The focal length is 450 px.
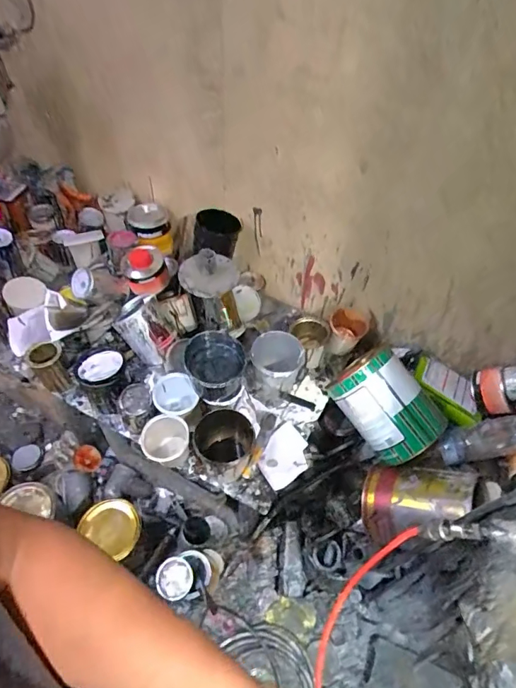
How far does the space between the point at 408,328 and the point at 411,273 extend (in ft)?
0.588

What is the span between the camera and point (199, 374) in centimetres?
87.5

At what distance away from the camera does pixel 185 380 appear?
3.104 feet

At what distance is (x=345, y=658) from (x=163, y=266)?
114.3cm

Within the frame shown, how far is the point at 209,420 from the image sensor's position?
32.91 inches

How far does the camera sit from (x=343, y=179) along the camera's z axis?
85.4 cm

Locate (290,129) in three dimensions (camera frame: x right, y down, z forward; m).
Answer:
(0.058, -0.390, 0.811)

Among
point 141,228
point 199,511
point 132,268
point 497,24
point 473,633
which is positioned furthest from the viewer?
point 199,511

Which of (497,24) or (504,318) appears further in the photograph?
(504,318)

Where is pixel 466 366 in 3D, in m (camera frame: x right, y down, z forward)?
(0.488, 0.052, 1.046)

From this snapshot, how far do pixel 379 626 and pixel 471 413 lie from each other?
2.196 feet

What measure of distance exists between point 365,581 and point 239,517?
0.368 meters

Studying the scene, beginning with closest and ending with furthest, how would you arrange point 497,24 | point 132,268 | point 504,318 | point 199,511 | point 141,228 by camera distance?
point 497,24
point 504,318
point 132,268
point 141,228
point 199,511

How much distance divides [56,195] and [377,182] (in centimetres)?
87.0

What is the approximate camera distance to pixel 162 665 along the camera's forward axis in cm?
34.2

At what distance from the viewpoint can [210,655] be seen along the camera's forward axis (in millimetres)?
347

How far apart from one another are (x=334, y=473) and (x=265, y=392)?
0.345 meters

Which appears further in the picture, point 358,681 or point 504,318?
point 358,681

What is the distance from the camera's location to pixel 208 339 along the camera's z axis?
2.893ft

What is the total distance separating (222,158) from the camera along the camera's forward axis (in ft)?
3.244

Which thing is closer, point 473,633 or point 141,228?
point 473,633

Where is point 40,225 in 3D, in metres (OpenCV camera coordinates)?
(-0.584, -0.318, 1.199)

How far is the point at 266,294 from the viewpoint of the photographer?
119.7cm
